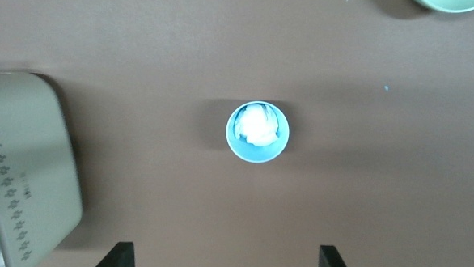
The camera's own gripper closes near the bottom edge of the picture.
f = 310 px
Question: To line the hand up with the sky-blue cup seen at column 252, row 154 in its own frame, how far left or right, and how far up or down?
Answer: 18 millimetres right; 27 millimetres up.

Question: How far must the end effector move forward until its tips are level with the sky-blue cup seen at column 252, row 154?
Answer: Around 250 millimetres.

